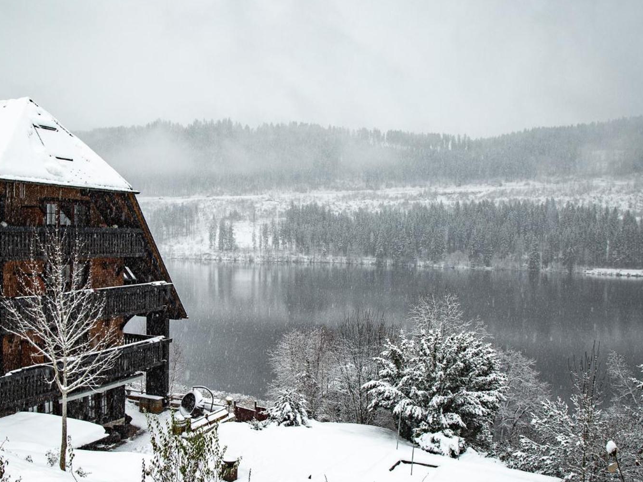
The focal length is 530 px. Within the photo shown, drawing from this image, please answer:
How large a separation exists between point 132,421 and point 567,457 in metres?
16.9

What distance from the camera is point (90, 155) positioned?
19.3m

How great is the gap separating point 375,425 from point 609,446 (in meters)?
28.4

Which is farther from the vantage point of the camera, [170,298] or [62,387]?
[170,298]

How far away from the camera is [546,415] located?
27.6 meters

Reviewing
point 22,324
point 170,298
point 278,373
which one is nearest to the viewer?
point 22,324

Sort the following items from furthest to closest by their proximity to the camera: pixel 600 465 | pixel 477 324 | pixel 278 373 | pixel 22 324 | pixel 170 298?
1. pixel 477 324
2. pixel 278 373
3. pixel 170 298
4. pixel 600 465
5. pixel 22 324

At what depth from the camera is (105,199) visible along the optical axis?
1927 centimetres

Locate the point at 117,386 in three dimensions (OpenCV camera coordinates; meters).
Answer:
(-7.94, 5.69, 19.69)

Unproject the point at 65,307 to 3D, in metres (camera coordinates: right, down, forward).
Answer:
(-8.04, 2.08, 15.81)

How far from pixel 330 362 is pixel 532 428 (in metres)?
15.4

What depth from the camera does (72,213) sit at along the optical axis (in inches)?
713

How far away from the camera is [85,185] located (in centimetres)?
1720

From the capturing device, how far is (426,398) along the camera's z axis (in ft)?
77.4

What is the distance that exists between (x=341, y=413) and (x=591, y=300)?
2408 inches

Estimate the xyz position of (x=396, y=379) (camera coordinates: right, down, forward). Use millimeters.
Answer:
(3525, 6684, 25593)

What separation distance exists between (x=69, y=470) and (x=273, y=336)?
4439 centimetres

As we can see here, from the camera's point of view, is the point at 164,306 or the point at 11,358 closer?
the point at 11,358

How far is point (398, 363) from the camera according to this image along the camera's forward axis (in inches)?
1024

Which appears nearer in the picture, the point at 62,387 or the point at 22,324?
the point at 62,387

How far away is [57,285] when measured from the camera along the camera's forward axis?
1316 centimetres

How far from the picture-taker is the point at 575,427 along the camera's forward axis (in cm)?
2214

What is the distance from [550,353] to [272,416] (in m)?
35.9
